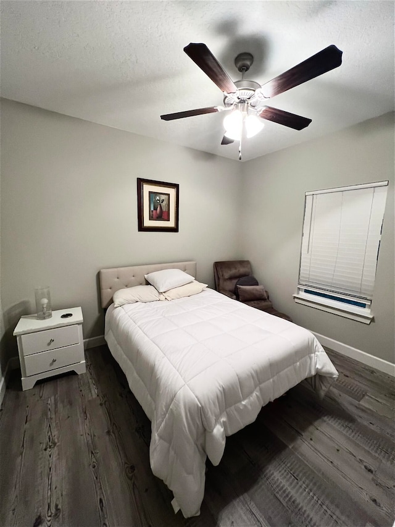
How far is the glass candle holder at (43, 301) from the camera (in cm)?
212.7
